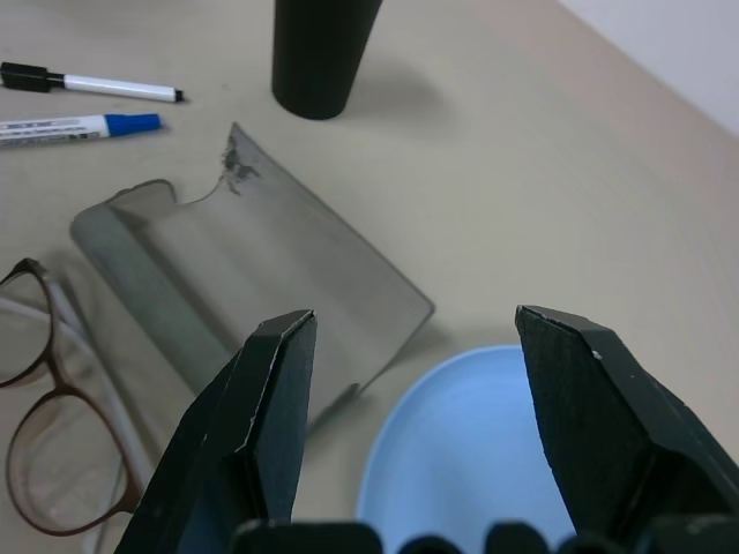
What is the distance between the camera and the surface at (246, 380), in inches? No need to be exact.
The camera is 3 in from the surface at (246, 380).

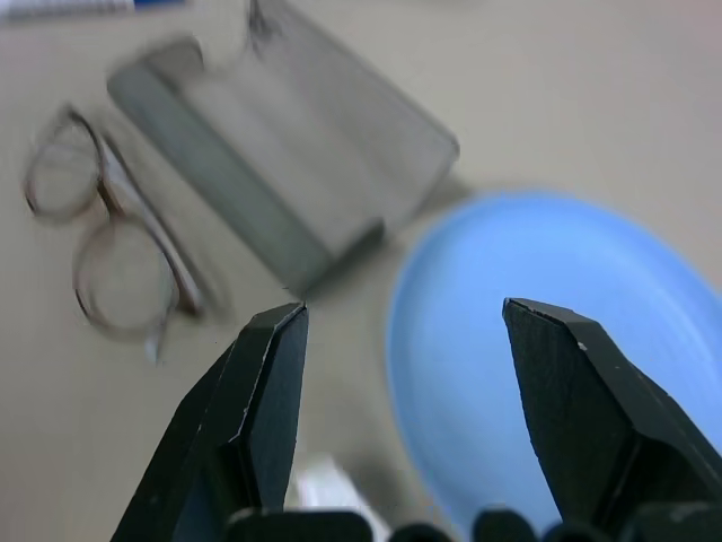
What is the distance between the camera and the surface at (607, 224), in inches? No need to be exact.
The camera is 10 in from the surface at (607, 224).

